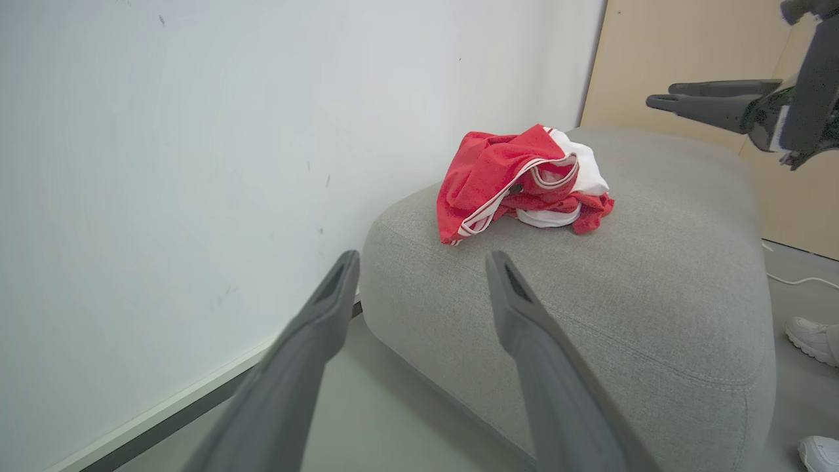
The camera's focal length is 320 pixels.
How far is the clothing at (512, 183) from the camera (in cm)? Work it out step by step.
Actual size: about 21.4 cm
Edge pixels: (440, 189), (600, 176)
Size in pixels = sqrt((600 - 440)^2 + (189 - 176)^2) = 161 px
Distance = focal length * actual size / size in pixels = 320 * 21.4 / 161 = 42.5 cm
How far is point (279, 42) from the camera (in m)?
0.445
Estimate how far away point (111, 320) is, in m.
0.406
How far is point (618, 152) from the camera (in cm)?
76.2
